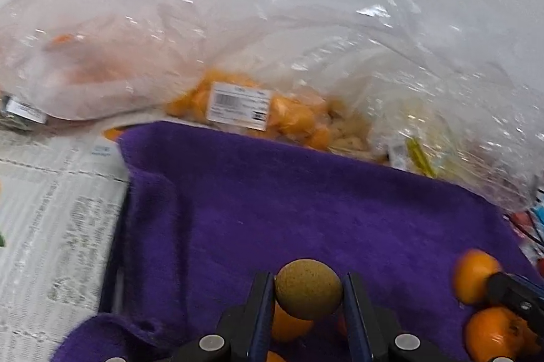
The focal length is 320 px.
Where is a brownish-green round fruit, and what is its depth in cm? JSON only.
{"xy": [309, 289], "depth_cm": 11.0}
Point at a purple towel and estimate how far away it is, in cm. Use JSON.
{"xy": [292, 197], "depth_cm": 24.6}
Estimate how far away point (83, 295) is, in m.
0.133
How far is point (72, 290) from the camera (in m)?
0.131
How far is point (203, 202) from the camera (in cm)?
20.9
